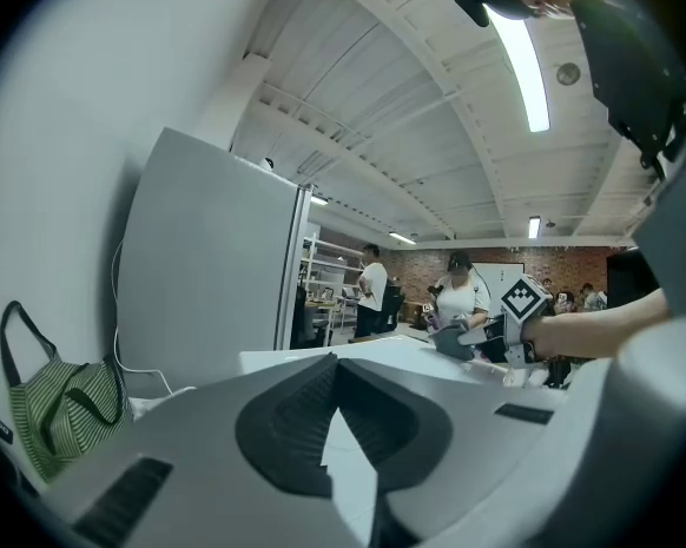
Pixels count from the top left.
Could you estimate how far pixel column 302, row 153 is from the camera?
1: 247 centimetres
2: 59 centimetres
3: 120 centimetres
1
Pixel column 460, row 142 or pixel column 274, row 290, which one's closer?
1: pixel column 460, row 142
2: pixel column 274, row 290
2
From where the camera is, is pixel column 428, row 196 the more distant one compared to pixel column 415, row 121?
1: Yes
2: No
1
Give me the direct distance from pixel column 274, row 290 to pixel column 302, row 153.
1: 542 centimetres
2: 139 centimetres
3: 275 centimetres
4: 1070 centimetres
3
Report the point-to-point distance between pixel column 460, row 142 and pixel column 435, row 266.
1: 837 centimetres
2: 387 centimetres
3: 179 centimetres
2
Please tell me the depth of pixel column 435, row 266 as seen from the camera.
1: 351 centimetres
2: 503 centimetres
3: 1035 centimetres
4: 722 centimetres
2
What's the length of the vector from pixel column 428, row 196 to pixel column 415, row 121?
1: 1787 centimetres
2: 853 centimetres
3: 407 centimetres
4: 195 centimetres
4
